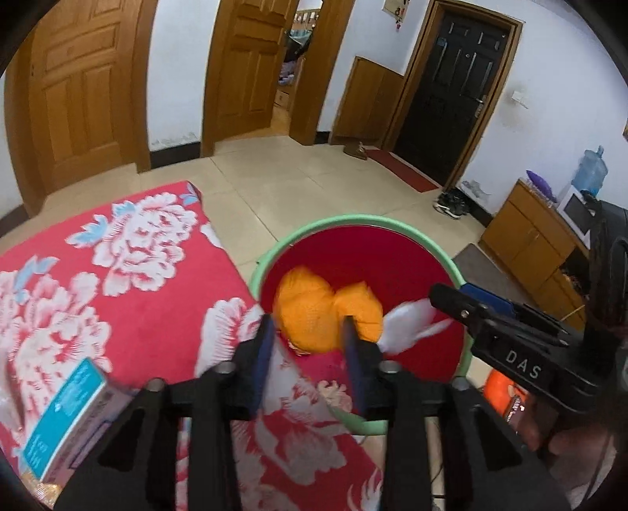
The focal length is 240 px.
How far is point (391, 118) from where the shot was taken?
6.897 ft

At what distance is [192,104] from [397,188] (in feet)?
5.069

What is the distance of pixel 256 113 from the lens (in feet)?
5.844

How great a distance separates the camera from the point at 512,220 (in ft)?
3.733

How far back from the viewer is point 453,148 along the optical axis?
1830 mm

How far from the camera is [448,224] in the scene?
60.26 inches

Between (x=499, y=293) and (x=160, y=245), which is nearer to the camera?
(x=160, y=245)

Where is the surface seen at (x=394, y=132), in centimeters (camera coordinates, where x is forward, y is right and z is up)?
(220.6, 88.8, 136.7)

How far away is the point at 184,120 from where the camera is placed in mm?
1127

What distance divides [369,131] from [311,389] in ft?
8.173

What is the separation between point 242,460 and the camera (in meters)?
0.095

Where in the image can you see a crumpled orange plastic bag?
(314, 310)

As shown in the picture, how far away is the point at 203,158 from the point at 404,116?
201.2 cm

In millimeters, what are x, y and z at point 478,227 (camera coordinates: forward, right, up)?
(1673, 1415, 280)

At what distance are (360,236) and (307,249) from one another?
0.071m

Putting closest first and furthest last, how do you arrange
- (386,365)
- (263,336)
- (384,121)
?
(386,365), (263,336), (384,121)

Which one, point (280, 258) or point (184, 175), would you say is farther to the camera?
point (184, 175)

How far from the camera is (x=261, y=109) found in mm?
1802
